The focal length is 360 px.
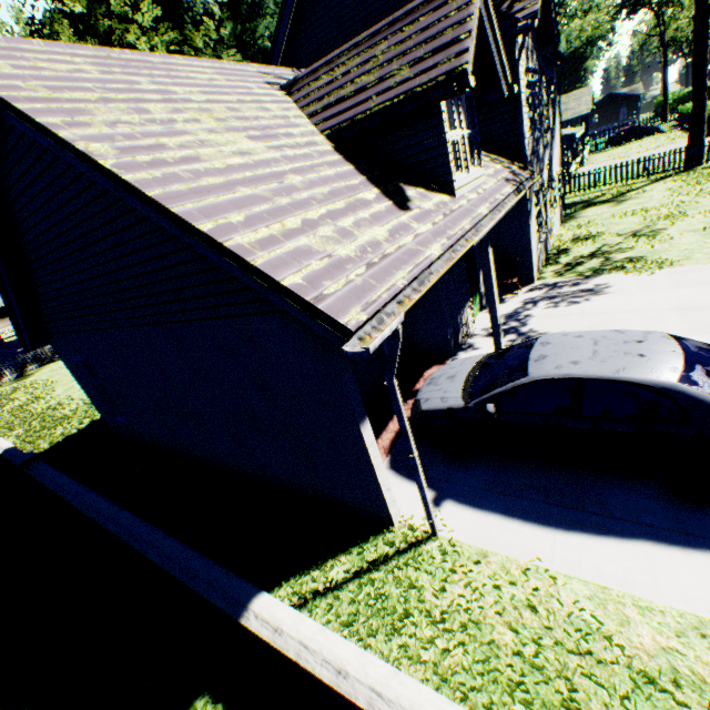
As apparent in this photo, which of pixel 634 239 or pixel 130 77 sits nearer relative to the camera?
pixel 130 77

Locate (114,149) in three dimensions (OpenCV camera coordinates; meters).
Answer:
(-2.68, -2.29, 3.96)

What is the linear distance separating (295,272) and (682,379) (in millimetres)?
4558

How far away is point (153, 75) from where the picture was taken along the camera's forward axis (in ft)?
19.9

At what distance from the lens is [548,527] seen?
4.58 m

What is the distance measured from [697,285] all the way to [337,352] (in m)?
10.0

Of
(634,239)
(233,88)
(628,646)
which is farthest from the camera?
(634,239)

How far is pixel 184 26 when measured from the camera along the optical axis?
2525cm

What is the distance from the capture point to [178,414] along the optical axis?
740cm

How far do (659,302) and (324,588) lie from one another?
9.78 m

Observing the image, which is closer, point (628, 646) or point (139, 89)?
point (628, 646)

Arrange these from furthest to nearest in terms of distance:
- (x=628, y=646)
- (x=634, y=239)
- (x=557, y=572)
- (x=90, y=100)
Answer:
(x=634, y=239), (x=90, y=100), (x=557, y=572), (x=628, y=646)

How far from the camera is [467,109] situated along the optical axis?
24.2ft

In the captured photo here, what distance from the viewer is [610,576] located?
3908 mm

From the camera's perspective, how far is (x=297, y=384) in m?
4.70

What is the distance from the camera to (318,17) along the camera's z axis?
1132 centimetres

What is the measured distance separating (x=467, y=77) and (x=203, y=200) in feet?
13.2

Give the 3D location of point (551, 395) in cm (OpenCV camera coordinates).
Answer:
(267, 55, 482)

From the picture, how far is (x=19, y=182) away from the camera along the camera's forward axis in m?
5.86

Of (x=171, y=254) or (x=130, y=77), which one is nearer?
(x=171, y=254)

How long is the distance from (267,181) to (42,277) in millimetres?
6181

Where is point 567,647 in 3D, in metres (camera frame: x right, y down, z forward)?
(2.10, 2.88, 3.50)

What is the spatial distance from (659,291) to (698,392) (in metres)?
6.78
